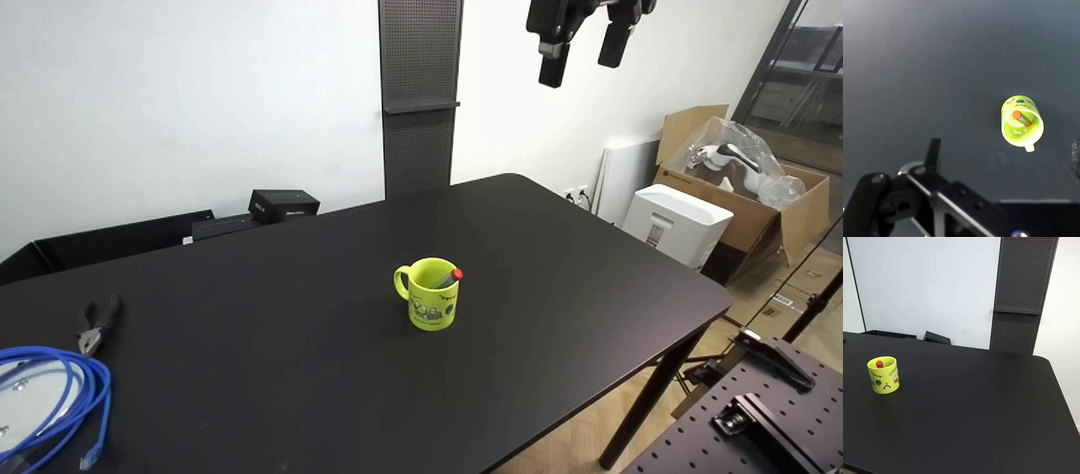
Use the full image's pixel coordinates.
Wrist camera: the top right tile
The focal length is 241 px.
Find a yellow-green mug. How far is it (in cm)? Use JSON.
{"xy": [1022, 134], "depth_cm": 55.5}
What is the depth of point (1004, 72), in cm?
55.9
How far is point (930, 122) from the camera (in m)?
0.638
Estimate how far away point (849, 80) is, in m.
0.614
